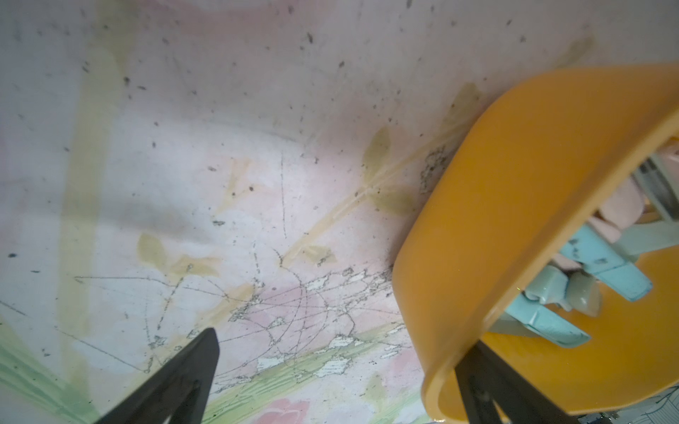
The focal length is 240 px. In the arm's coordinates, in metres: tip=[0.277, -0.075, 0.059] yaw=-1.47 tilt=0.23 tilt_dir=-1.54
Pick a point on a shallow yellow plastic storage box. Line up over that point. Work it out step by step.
Shallow yellow plastic storage box: pixel (567, 134)
Going straight down, the gripper lands at: (317, 261)
Offset right in the picture ≈ 0.068 m
Offset up in the picture ≈ 0.075 m
Picture right, in the arm's axes = (cos(yaw), sin(yaw)) = (cos(-1.47), sin(-1.47)) = (0.101, -0.995)
Picture up, in the arm's axes = (-sin(yaw), cos(yaw)) = (0.995, 0.101)
Move = offset right × picture right + offset up × picture up = 0.068 × (0.101, -0.995) + 0.075 × (0.995, 0.101) = (0.081, -0.060) m
Target = tip + move = (0.277, -0.075) + (0.081, -0.060) = (0.358, -0.135) m
Distance to move = √(0.081² + (-0.060)²) = 0.101 m
Already lined up (within 0.02 m)? 0.101 ≥ 0.02, so no
